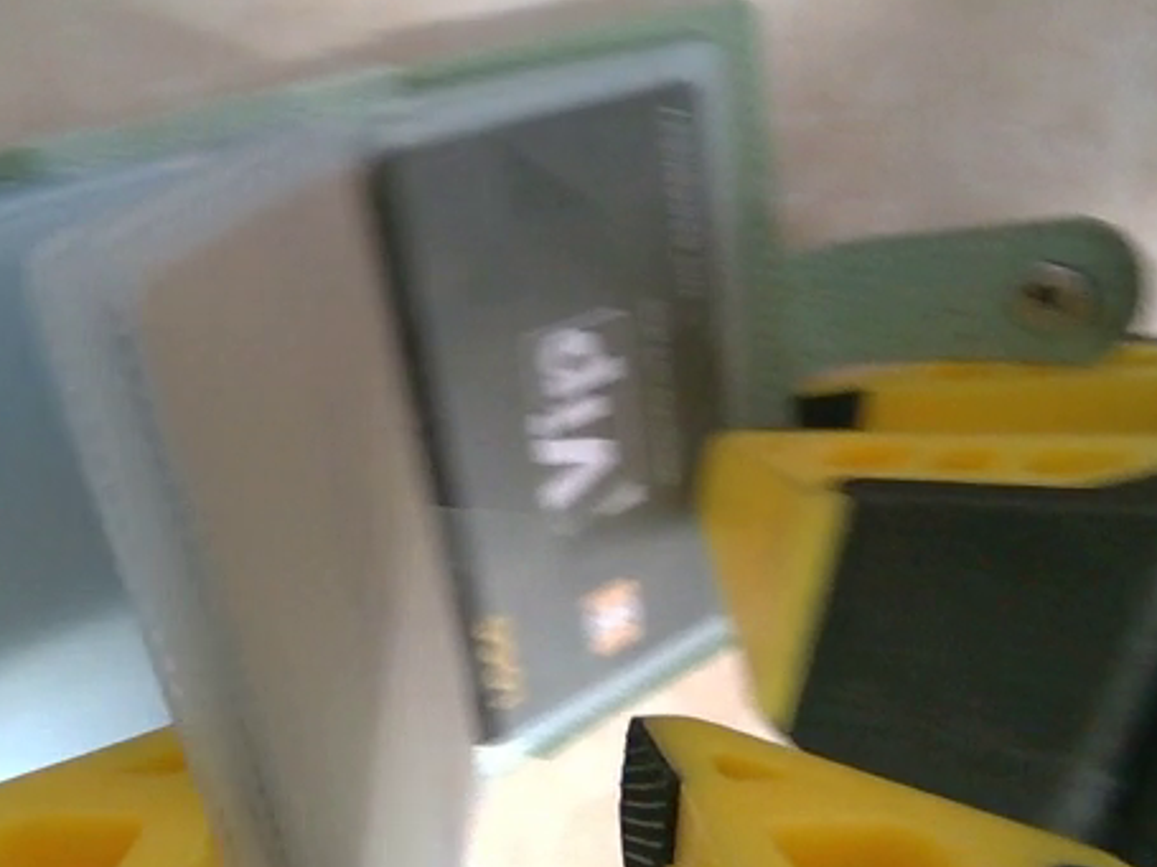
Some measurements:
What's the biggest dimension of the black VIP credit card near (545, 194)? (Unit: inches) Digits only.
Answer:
3.7
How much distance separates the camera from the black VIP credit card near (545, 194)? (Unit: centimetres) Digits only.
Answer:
13.3
